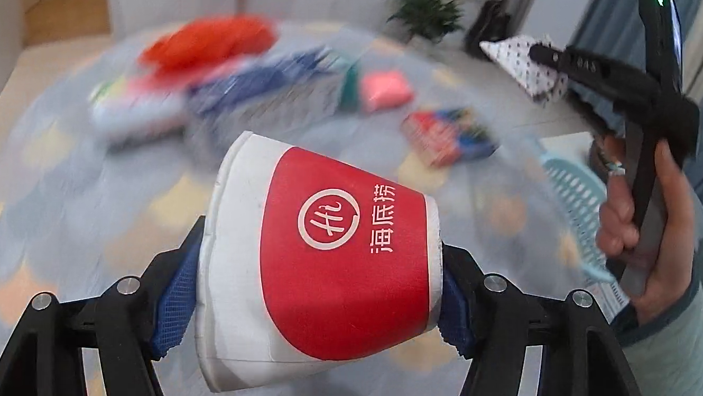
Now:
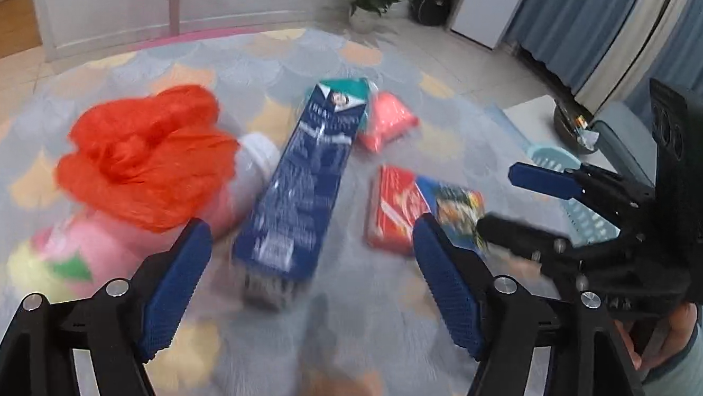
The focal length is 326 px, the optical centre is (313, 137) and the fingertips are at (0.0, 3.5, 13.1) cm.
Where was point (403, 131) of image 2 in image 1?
[400, 103]
